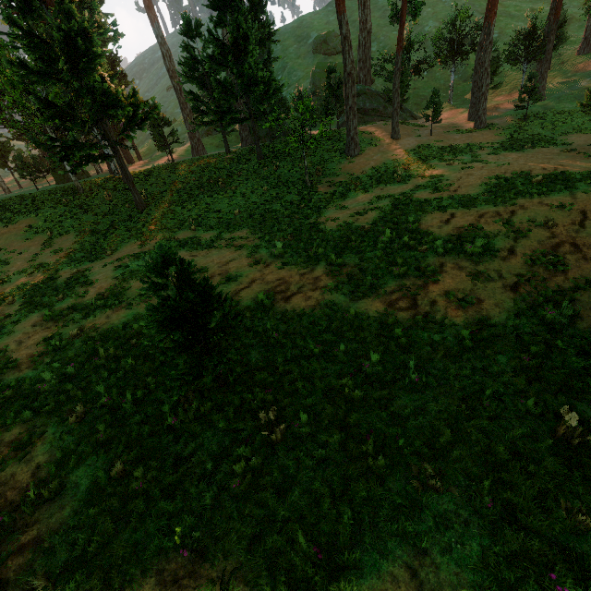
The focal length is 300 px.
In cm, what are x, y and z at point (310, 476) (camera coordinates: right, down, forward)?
(25, 302, 494)

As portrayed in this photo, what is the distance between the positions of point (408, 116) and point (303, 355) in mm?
39552

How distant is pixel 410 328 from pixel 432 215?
25.1 feet

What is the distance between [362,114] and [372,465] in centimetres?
4049

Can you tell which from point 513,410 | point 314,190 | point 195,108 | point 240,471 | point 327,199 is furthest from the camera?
point 195,108

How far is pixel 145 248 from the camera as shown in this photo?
57.3 feet

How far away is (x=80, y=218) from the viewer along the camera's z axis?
22.1 metres

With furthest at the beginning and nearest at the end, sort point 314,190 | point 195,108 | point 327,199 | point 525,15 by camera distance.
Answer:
point 525,15, point 195,108, point 314,190, point 327,199

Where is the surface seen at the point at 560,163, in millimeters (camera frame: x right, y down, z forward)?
(14059, -6993, 15703)

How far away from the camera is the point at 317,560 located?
3.86 meters

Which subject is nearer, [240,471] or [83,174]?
[240,471]

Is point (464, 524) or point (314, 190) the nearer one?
point (464, 524)

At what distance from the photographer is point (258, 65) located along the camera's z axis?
2311cm

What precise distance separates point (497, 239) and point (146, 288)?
1128 centimetres

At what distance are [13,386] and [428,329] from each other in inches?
459

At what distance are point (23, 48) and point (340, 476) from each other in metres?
25.9

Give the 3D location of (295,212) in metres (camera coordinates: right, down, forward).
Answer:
(-0.03, -5.05, 18.06)

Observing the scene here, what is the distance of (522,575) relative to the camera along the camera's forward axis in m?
3.49

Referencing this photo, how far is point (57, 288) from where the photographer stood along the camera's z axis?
14188mm

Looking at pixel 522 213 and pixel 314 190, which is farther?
pixel 314 190

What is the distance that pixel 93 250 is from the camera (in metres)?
18.4

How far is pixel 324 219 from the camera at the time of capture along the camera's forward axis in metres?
16.1

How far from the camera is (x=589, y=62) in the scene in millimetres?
33375
